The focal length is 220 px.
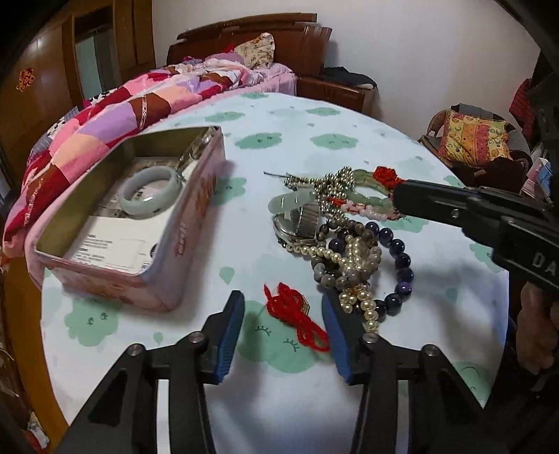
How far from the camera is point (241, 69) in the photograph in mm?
1009

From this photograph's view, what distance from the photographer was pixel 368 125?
1.067ft

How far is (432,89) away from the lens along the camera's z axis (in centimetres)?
106.1

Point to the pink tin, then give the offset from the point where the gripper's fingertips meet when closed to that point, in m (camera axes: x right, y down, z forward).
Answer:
[189, 224], offset (-0.069, -0.047, 0.019)

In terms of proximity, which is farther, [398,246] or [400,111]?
[400,111]

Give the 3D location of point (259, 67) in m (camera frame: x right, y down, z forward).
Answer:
(-0.167, -1.301, 1.226)

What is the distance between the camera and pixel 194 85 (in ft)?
2.857

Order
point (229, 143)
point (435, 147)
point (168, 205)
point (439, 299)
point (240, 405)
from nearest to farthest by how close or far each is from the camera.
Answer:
point (240, 405) < point (439, 299) < point (168, 205) < point (229, 143) < point (435, 147)

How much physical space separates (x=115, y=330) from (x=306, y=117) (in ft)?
1.294

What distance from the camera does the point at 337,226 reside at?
0.174 m

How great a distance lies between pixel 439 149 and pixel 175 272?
115.1 centimetres

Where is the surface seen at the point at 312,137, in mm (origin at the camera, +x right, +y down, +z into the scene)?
(45, -150, 287)

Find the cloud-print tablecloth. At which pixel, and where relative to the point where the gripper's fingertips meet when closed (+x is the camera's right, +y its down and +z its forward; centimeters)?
(314, 115), offset (6.0, -26.0, 20.7)

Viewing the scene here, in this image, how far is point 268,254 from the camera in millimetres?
165

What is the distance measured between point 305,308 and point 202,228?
4.33 inches

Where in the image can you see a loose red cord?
(297, 314)

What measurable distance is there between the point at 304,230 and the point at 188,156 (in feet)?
0.615

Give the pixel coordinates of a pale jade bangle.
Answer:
(150, 197)

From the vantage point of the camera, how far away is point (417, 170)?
0.806 ft

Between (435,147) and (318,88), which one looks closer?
(435,147)

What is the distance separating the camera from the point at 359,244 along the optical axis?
15.1 cm
